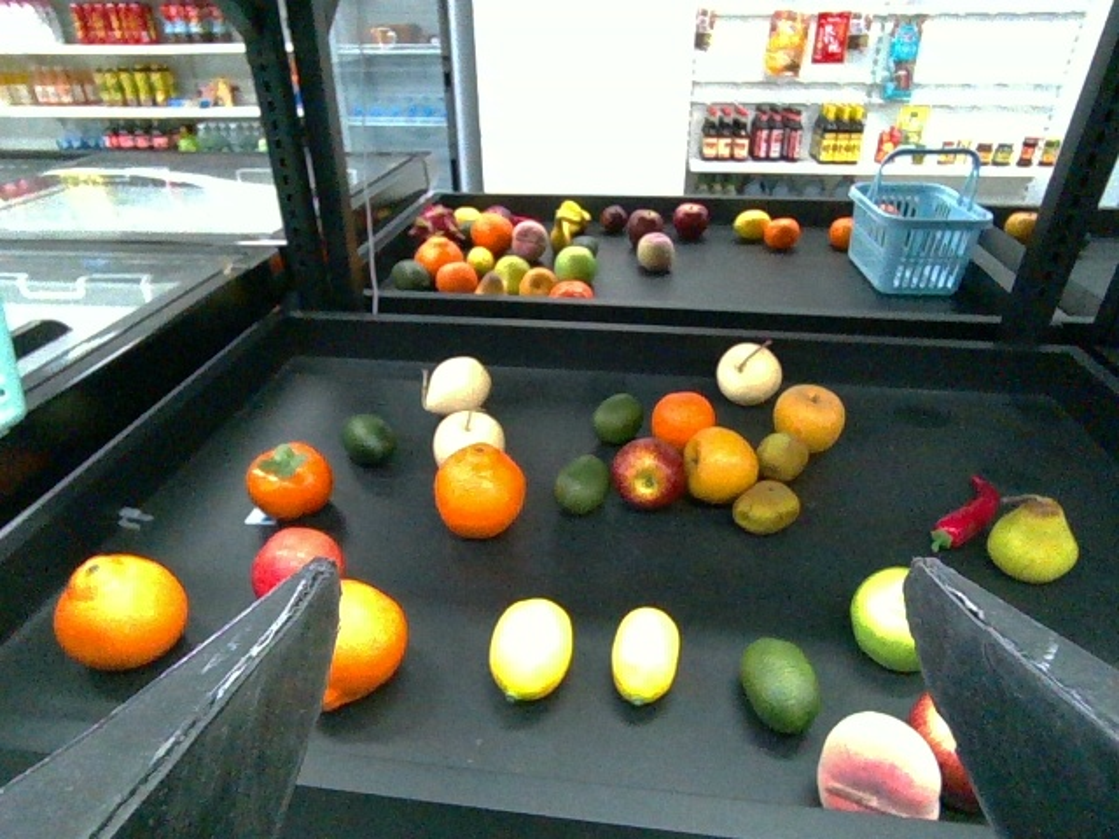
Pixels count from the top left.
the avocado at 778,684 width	6 cm
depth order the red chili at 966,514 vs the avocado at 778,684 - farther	The red chili
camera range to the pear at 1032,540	65 cm
